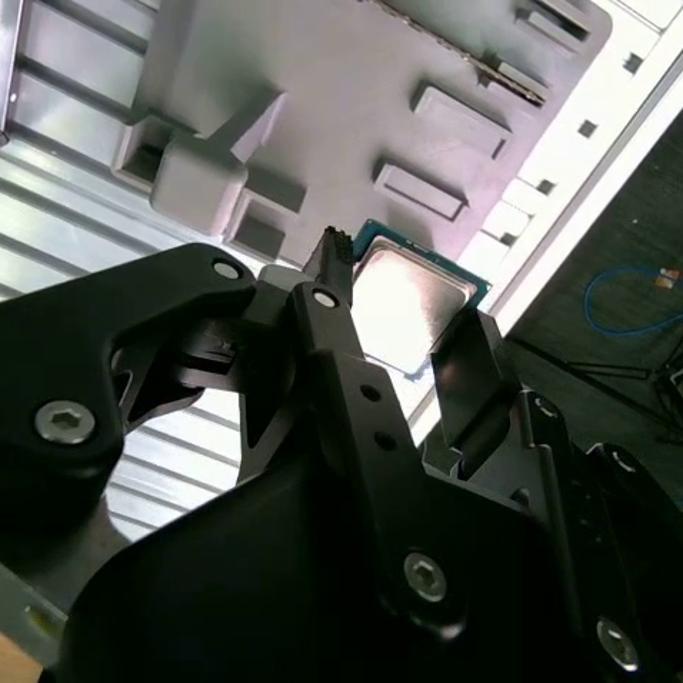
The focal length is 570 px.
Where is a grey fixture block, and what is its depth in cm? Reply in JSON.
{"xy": [437, 107], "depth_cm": 31.1}
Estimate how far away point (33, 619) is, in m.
0.060
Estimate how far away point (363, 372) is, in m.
0.094
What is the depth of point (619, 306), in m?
1.361
